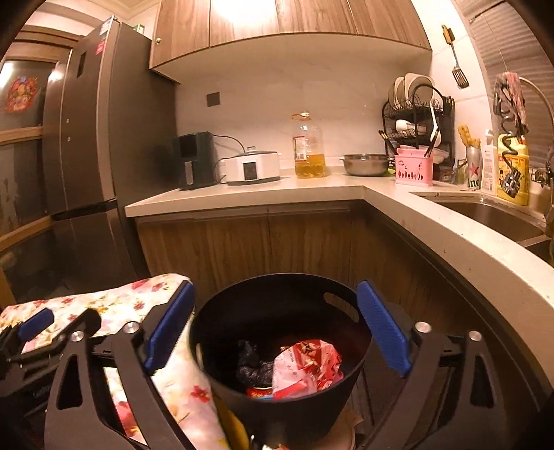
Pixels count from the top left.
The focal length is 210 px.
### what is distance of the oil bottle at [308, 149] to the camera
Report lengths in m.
Approximately 0.982 m

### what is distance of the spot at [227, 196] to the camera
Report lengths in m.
Approximately 0.732 m

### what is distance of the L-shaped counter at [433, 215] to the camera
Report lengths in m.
Approximately 0.298 m

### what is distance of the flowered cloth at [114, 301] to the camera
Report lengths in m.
Approximately 0.389 m

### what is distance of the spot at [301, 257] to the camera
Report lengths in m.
Approximately 0.792 m

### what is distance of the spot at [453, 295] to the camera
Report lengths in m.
Approximately 0.235 m

